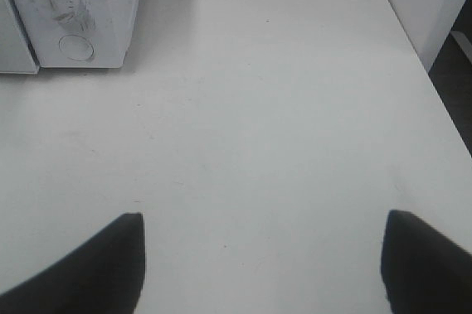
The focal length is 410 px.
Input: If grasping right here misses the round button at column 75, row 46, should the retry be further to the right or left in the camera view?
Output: Left
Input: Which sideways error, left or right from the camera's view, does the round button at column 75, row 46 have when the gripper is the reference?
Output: Left
